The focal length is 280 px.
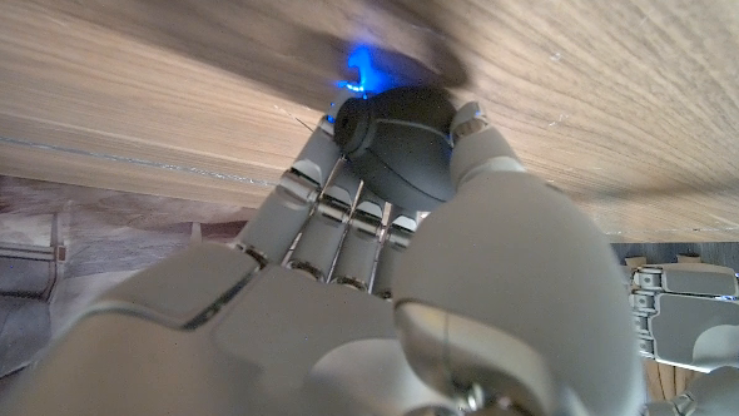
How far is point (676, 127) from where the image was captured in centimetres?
15.5

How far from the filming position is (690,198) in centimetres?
28.7

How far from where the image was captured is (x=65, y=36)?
125 millimetres

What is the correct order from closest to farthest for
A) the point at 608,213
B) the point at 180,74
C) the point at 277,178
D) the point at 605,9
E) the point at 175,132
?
the point at 605,9 < the point at 180,74 < the point at 175,132 < the point at 277,178 < the point at 608,213

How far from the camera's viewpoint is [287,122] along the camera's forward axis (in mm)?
187

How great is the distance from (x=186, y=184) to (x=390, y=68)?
39.3 cm

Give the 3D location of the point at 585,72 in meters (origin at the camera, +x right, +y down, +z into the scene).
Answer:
(0.092, -0.053, 0.119)

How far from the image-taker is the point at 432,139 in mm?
109

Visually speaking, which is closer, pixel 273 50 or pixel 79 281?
pixel 273 50

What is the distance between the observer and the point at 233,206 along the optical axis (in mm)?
560

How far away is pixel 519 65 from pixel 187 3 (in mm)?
130

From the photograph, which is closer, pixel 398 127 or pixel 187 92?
pixel 398 127

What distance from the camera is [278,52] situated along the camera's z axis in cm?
12.3

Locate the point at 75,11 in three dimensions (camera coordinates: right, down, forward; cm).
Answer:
(-11.3, -6.9, 11.1)

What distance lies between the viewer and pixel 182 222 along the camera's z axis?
51.4cm

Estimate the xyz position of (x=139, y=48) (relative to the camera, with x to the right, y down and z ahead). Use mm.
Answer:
(-102, -66, 128)

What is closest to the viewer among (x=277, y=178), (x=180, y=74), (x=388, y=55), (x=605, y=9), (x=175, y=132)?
(x=605, y=9)

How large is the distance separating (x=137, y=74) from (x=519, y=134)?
0.22 metres

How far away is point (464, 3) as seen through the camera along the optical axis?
3.69 inches

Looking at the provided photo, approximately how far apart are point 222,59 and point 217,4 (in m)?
0.03

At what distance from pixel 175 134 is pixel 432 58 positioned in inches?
8.11

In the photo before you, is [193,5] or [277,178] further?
[277,178]

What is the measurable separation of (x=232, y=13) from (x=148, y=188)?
461 millimetres
